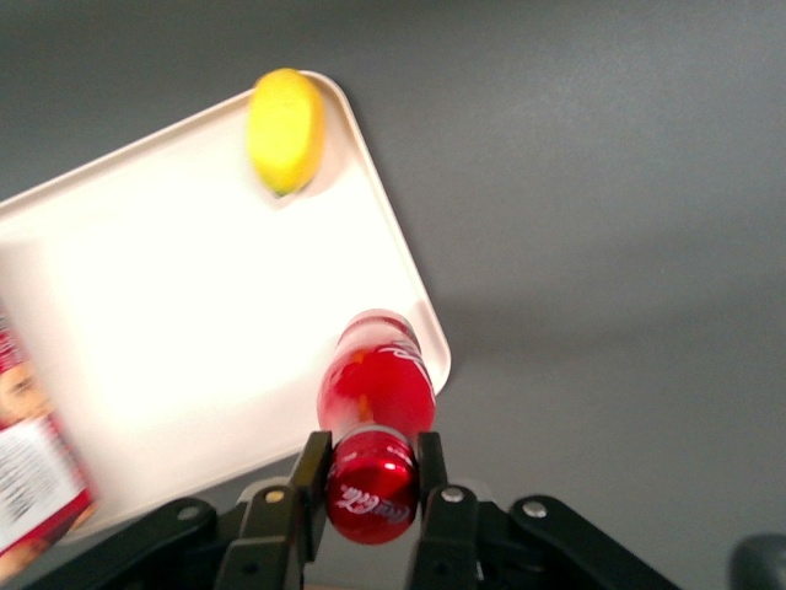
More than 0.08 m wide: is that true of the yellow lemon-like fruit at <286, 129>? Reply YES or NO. NO
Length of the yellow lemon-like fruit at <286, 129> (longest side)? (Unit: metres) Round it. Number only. 0.08
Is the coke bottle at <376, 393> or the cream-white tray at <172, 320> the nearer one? coke bottle
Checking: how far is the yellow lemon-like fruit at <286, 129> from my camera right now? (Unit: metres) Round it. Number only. 0.30
